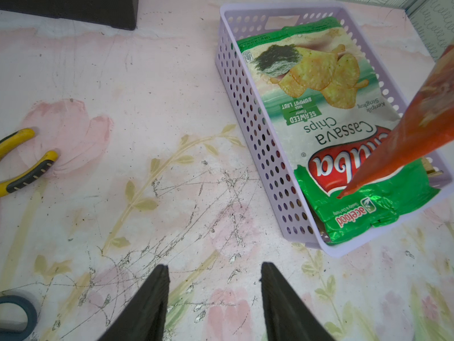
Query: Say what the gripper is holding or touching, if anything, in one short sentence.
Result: The gripper's jaws are open and hold nothing.
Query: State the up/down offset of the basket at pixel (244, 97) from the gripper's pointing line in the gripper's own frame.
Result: up 4.6cm
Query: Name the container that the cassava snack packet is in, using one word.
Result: Basket
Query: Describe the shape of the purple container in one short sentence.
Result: It is rectangular with an open top.
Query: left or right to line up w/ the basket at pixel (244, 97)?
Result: right
